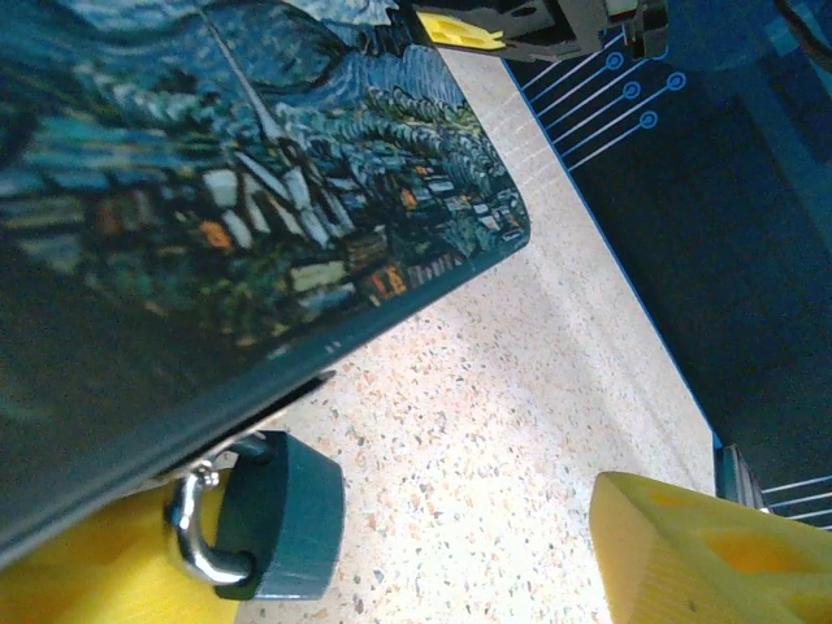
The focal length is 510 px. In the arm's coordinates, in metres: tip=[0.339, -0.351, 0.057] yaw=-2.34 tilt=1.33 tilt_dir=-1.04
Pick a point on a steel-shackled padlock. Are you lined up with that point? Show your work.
Steel-shackled padlock: at (261, 503)
Spot straight below the gripper: (278, 547)
Error right in the picture ≈ -0.029 m
Error up in the picture ≈ -0.009 m (as if seen from straight overhead; perspective puts the point's pixel above the landing spot)
Picture right, in the arm's axes = (cos(yaw), sin(yaw)) = (cos(-2.34), sin(-2.34)) = (-0.696, -0.718)
Picture up, in the arm's axes = (-sin(yaw), cos(yaw)) = (0.718, -0.696)
Move = error right × picture right + error up × picture up = -0.029 × (-0.696, -0.718) + (-0.009) × (0.718, -0.696) = (0.014, 0.027) m
Goal = tip + move = (0.339, -0.351) + (0.014, 0.027) = (0.353, -0.324) m
Distance to move = √(0.014² + 0.027²) = 0.030 m
Lined up (within 0.02 m)? 0.030 ≥ 0.02, so no
